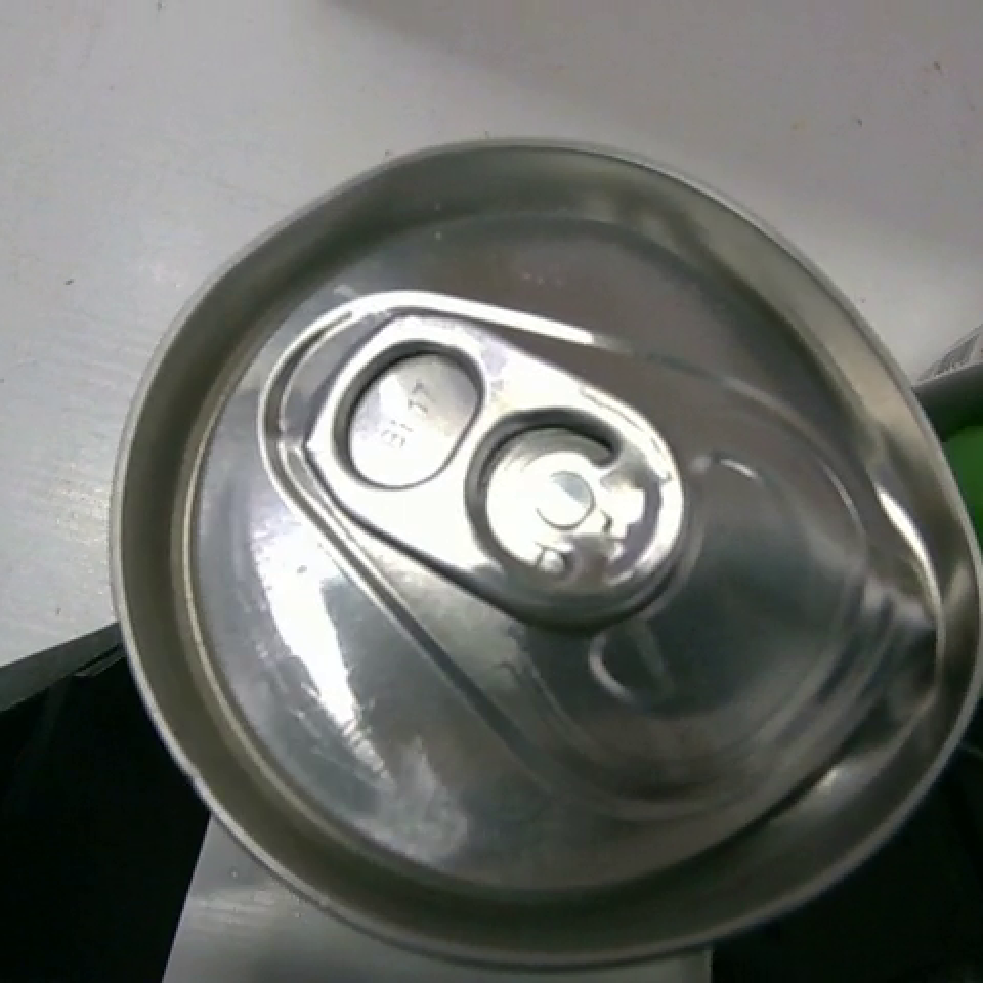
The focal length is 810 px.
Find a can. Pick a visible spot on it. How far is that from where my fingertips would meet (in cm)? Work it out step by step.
Where the fingertips would meet: at (485, 592), depth ≈ 14.9 cm
Can: at (549, 588), depth ≈ 7.6 cm
Ahead = object depth − fingertip depth = 7.6 − 14.9 = -7.3 cm
Right of the fingertips ≈ 0.9 cm
Down from the fingertips ≈ -0.9 cm
Straight-line distance = √(ahead² + right² + down²) = √((-7.3)² + 0.9² + (-0.9)²) = 7.4 cm
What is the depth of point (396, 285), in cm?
8.6
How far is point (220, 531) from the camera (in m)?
0.08
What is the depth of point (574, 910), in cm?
7.1
